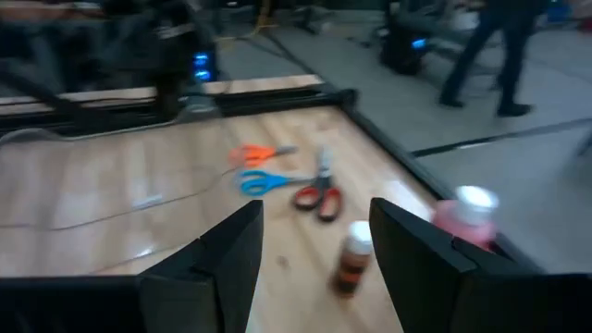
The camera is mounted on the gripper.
[INFO] end effector lateral offset to the brownish bottle at 351,259: 4.6 centimetres to the right
[INFO] the red bottle at 466,220 alignment move from the gripper axis: 13.4 centimetres to the right, then 7.7 centimetres down
[INFO] gap fingertips the red scissors at 318,196: 35.2 centimetres
[INFO] the brownish bottle at 351,259 distance from viewpoint: 30.2 centimetres
[INFO] Vertical gripper aim correction toward the brownish bottle at 351,259 (wrist cam): down
